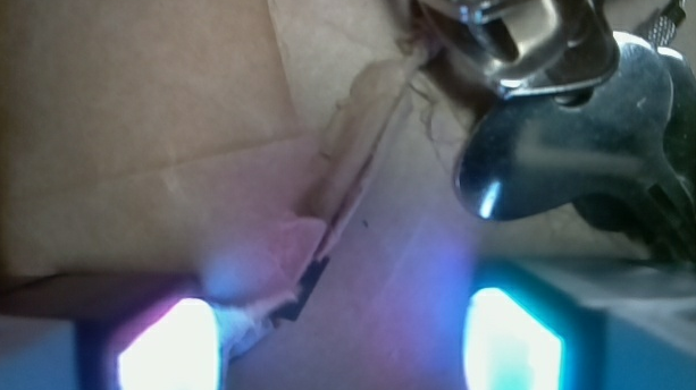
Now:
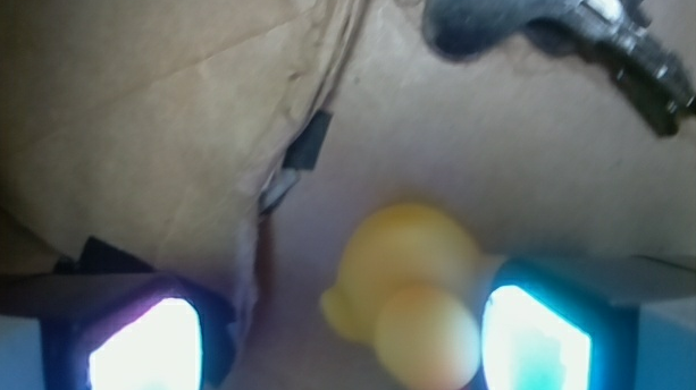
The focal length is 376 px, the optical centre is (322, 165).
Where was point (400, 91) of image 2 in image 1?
[417, 244]
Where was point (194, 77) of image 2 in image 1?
[156, 185]
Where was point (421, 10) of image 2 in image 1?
[457, 152]
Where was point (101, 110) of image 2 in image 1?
[28, 200]
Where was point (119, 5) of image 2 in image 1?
[68, 69]
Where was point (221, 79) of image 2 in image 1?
[192, 195]
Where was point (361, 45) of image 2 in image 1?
[377, 182]
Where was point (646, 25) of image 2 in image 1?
out of view
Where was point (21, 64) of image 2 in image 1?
out of view
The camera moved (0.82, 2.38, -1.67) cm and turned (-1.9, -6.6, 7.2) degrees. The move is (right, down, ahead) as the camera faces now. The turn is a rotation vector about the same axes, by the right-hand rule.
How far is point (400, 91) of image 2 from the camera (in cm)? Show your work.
Same point in image 1: (417, 244)
Lens distortion: small
With the camera's turn undone = (417, 244) rotated by (1.9, 6.6, -7.2) degrees = (473, 218)
Shift in y = 218 - 91 = 127 px
Pixels from centre = 218 - 165 = 53 px
Depth = (focal length * move down - pixels from centre * move ahead) / shift = (376 * 2.38 - 53 * (-1.67)) / 127 = (894.88 - (-88.51)) / 127 = 983.39 / 127 = 7.7 cm
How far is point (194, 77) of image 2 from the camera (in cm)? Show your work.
Same point in image 1: (156, 185)
Lens distortion: small
With the camera's turn undone = (156, 185) rotated by (1.9, 6.6, -7.2) degrees = (208, 189)
Shift in y = 189 - 77 = 112 px
Pixels from centre = 189 - 165 = 24 px
Depth = (focal length * move down - pixels from centre * move ahead) / shift = (376 * 2.38 - 24 * (-1.67)) / 112 = (894.88 - (-40.08)) / 112 = 934.96 / 112 = 8.3 cm
